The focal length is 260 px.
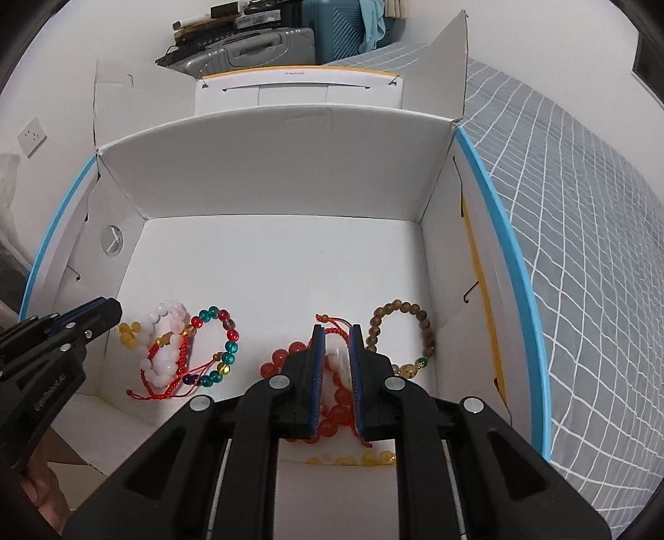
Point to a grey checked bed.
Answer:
(581, 187)

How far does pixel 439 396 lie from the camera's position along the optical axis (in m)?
0.169

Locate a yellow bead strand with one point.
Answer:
(353, 459)

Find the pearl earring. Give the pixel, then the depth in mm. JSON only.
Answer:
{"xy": [335, 362], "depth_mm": 183}

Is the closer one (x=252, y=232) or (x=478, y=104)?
(x=252, y=232)

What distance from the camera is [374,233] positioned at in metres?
0.245

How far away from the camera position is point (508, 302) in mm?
100

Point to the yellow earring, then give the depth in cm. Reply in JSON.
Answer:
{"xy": [127, 332], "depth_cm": 13.9}

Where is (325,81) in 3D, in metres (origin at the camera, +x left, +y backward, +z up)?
(0.021, -0.318, 0.293)

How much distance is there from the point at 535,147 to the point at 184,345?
735 mm

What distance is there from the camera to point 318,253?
233 millimetres

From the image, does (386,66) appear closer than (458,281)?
No

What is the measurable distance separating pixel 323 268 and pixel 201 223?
149 millimetres

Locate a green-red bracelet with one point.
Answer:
(232, 332)

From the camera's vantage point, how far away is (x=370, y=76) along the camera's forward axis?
31.5 cm

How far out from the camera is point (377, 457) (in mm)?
149

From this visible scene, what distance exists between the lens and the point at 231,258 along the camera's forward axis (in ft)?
0.751

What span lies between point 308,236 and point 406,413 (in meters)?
0.200

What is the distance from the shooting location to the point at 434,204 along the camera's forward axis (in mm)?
210

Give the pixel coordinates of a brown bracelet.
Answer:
(398, 305)

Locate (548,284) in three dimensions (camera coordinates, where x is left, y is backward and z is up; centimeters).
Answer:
(-24.5, -22.5, -1.6)

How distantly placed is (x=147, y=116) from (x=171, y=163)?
13.7cm

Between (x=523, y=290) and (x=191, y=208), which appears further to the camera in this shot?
(x=191, y=208)
